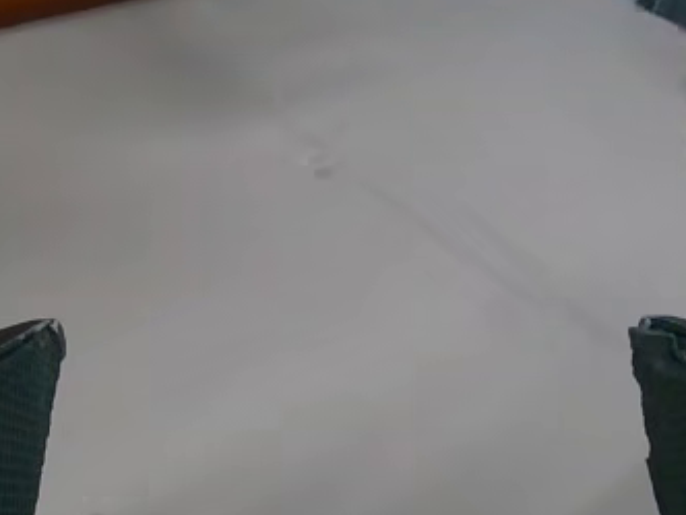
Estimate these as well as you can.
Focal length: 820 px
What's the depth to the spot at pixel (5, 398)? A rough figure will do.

8 cm

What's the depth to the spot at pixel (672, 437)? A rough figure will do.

9 cm

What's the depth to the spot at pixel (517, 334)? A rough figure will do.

33 cm

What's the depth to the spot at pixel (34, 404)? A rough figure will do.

9 cm

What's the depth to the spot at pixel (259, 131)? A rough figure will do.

39 cm

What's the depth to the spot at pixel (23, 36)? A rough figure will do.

41 cm

